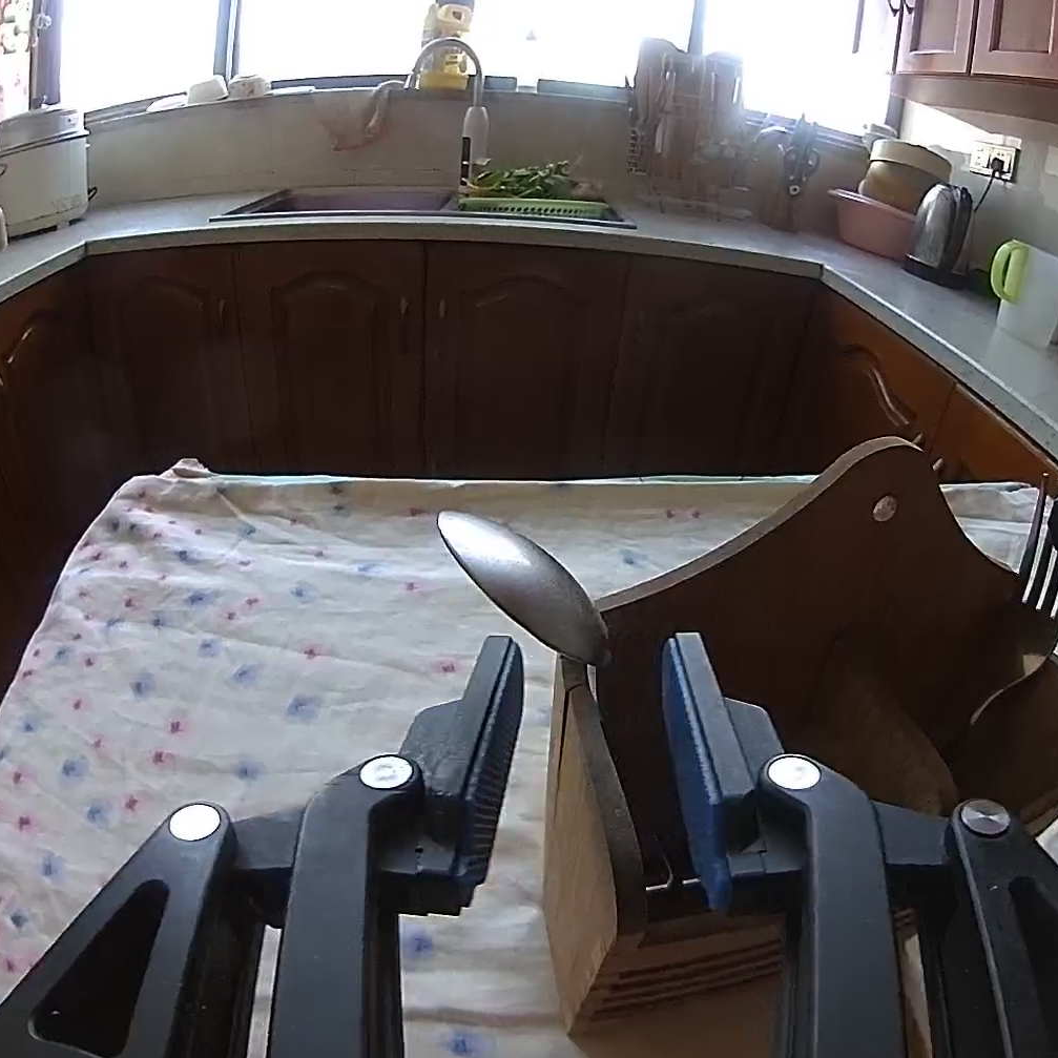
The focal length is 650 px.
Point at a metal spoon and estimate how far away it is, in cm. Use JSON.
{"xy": [532, 587], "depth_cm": 10.9}
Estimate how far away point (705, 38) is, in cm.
145.3
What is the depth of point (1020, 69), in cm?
77.2
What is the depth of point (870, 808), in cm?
7.0
